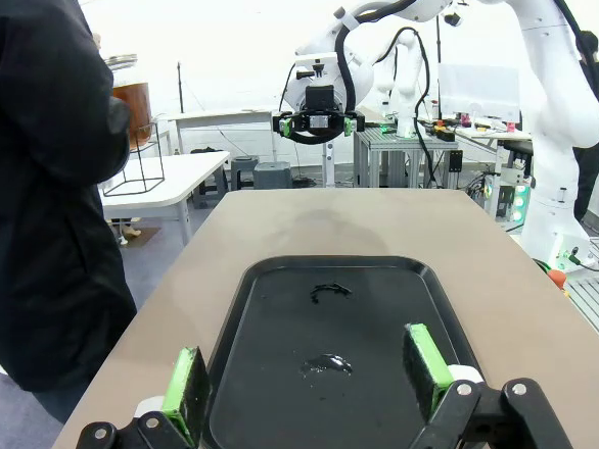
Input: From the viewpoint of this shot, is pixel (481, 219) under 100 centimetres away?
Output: Yep.
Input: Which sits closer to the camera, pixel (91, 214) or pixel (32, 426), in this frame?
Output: Pixel (91, 214).
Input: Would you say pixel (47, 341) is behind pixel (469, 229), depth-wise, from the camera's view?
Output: Nope.
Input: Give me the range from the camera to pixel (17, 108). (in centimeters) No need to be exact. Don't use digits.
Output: Twenty-nine centimetres.
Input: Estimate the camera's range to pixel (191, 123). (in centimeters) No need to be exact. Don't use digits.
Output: Three hundred forty-seven centimetres.
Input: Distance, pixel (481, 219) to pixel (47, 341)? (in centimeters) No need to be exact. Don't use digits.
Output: Seventy-eight centimetres.
